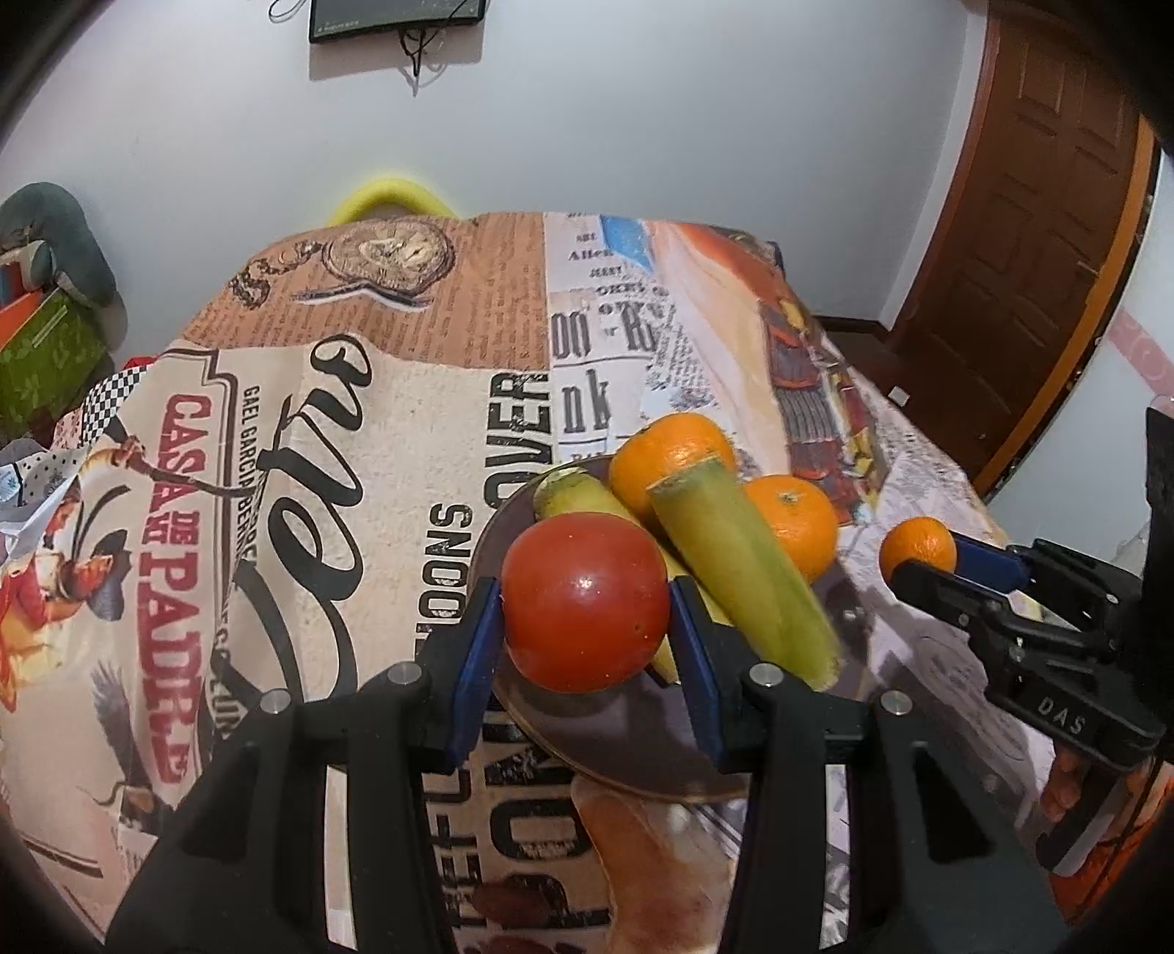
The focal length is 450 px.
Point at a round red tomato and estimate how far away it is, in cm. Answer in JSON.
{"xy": [585, 601], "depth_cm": 10.1}
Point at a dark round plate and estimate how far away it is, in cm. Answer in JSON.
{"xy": [631, 742], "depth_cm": 14.7}
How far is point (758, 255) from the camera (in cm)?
46.7
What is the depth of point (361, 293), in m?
0.301
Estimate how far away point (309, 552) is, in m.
0.190
